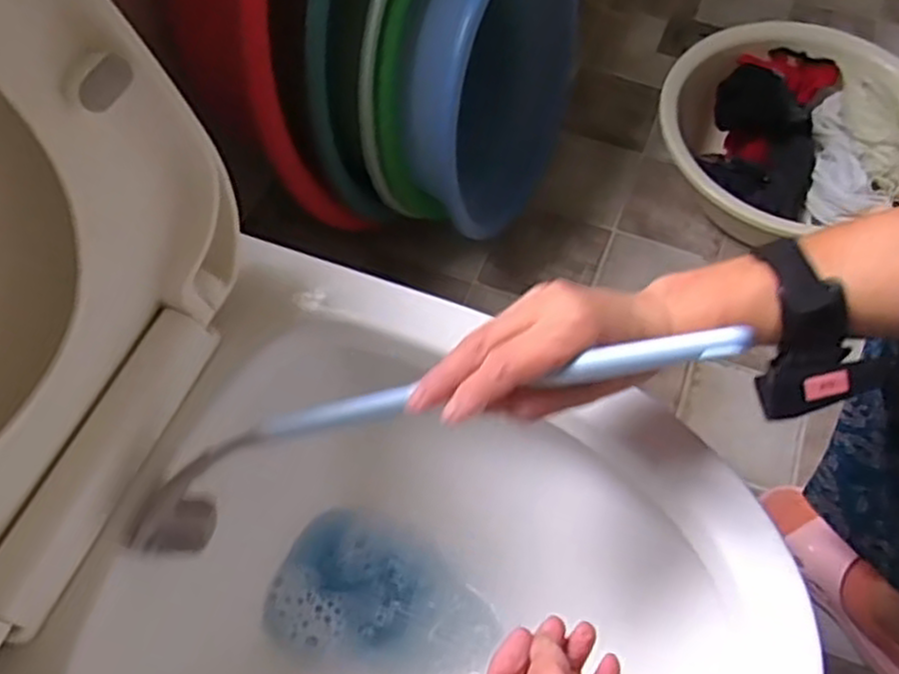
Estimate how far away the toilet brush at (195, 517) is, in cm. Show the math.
Opposite edges: (131, 549), (733, 329)
Real size across the view ≈ 35.7 cm
Size in the image = sqrt((733 - 131)^2 + (549 - 329)^2) = 641 px
Focal length ≈ 770 px
Depth = focal length * real size / size in the image = 770 * 35.7 / 641 = 42.9 cm
